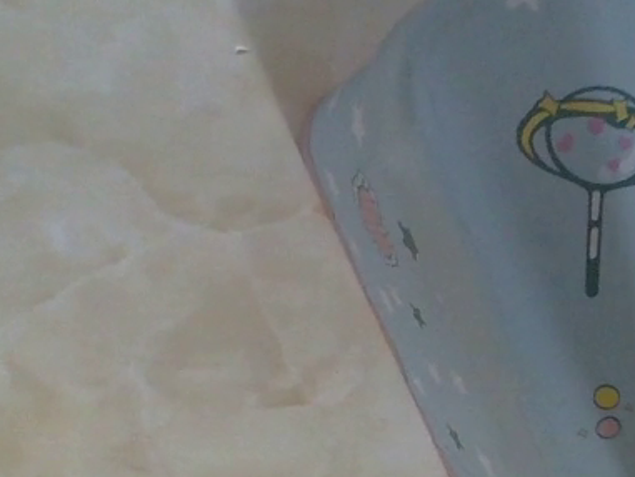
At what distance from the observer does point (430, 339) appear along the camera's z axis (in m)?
0.11

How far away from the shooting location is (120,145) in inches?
5.56

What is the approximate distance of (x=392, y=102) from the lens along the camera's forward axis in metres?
0.08

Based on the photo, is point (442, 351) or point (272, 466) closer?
point (442, 351)

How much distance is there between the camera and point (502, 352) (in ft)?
0.27

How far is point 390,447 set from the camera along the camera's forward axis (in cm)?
15.7

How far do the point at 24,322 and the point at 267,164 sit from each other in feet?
0.20

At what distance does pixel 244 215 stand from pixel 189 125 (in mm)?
22

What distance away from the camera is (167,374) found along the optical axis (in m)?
0.14

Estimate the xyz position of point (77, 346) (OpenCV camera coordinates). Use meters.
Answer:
(-0.051, 0.023, 0.141)

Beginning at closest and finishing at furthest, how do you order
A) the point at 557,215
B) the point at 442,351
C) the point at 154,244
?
the point at 557,215
the point at 442,351
the point at 154,244

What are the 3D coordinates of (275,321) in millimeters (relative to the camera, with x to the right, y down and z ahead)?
(-9, 19, 150)

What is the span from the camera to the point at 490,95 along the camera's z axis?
0.08 metres

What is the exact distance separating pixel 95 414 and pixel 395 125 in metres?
0.10

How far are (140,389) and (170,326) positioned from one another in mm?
16

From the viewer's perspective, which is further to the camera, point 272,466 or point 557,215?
point 272,466

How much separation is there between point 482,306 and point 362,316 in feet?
0.24

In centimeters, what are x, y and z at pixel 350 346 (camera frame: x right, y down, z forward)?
(0.8, 2.5, 15.3)

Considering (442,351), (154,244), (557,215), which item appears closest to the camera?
(557,215)

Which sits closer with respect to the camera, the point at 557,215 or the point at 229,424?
the point at 557,215

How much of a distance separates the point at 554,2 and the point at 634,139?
0.78 inches

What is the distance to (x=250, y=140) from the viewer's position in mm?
147

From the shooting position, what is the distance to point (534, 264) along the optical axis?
79mm
